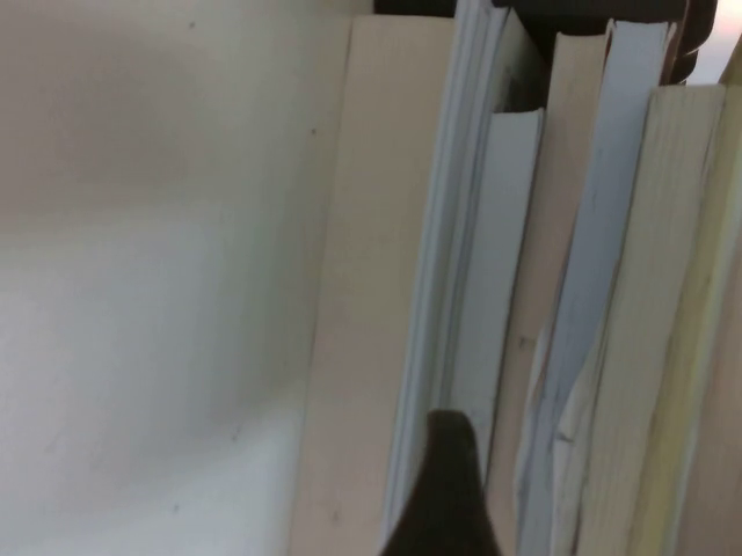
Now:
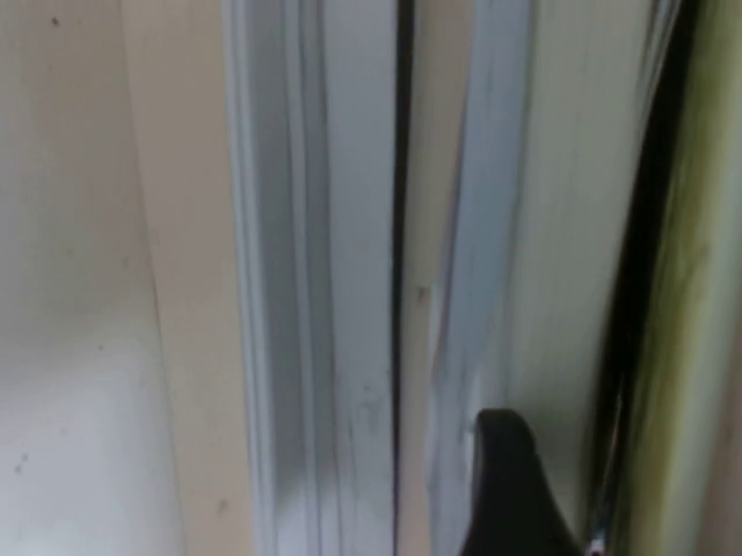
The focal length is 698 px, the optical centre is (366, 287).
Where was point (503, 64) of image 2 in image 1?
[611, 182]
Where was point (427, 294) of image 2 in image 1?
[529, 342]
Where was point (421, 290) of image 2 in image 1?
[522, 339]
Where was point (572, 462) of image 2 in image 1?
[639, 467]
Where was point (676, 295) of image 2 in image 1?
[721, 339]
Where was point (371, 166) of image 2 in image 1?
[495, 246]
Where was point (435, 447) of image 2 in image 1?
[522, 465]
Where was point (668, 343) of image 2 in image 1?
[715, 373]
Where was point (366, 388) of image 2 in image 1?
[469, 416]
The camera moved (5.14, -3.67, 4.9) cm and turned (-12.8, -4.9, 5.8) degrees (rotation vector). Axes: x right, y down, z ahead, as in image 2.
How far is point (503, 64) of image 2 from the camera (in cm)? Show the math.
In image 1: (611, 182)
Lens distortion: small
Corrected for the turn = (611, 182) rotated by (12.8, 4.9, -5.8) degrees = (678, -24)
Disparity in x = 678 - 503 = 175 px
Pixels from centre = 678 - 366 = 312 px
Depth = (focal length * move right - pixels from centre * move ahead) / disparity = (698 * 5.14 - 312 * 4.9) / 175 = (3587.72 - 1528.8) / 175 = 2058.92 / 175 = 11.8 cm
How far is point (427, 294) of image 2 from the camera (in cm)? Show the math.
In image 1: (529, 342)
Lens distortion: small
Corrected for the turn = (529, 342) rotated by (12.8, 4.9, -5.8) degrees = (592, 164)
Disparity in x = 592 - 427 = 165 px
Pixels from centre = 592 - 366 = 226 px
Depth = (focal length * move right - pixels from centre * move ahead) / disparity = (698 * 5.14 - 226 * 4.9) / 165 = (3587.72 - 1107.4) / 165 = 2480.32 / 165 = 15.0 cm
